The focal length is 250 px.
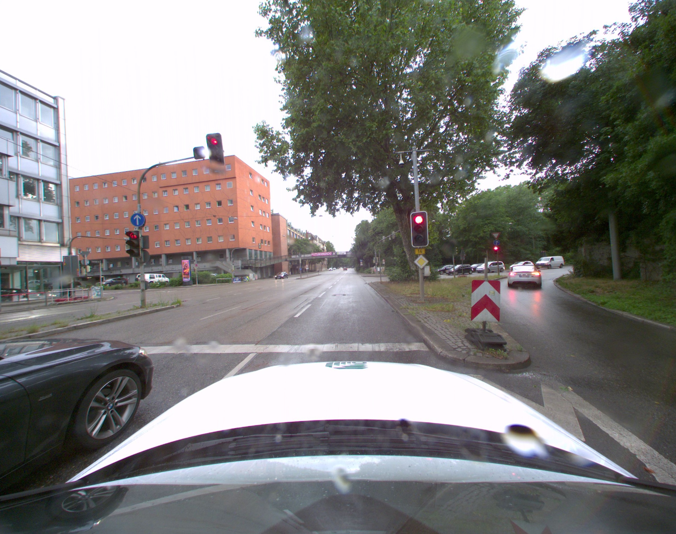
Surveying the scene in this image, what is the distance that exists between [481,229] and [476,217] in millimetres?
3317

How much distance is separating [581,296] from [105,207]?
87.0 meters

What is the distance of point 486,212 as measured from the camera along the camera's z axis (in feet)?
178

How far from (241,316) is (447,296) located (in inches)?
334

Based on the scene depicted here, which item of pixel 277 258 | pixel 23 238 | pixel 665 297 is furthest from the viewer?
pixel 277 258

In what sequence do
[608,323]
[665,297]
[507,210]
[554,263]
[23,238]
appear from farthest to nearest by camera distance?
1. [507,210]
2. [554,263]
3. [23,238]
4. [665,297]
5. [608,323]

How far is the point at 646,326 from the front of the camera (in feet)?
22.1

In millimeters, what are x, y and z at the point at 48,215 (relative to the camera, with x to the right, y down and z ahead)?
(-26234, -4429, 22566)

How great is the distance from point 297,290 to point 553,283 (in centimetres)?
1833

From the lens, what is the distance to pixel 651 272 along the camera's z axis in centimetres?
1372

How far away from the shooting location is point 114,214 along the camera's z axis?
206 feet

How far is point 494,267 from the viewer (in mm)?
37044

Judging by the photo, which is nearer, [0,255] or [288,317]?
[288,317]

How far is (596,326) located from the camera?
659cm

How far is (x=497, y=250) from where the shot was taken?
59.0 meters

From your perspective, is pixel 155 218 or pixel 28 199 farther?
pixel 155 218

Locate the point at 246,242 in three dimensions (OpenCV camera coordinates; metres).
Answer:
(-22.57, -5.22, 59.22)

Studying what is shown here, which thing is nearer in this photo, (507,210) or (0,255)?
(0,255)

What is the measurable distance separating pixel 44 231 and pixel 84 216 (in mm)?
57026

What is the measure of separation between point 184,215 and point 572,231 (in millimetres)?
67510

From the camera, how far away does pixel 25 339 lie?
2.32 m

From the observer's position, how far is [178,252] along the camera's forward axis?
58800 millimetres

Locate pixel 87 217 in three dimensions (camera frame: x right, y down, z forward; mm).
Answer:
(-63766, -11915, 63256)
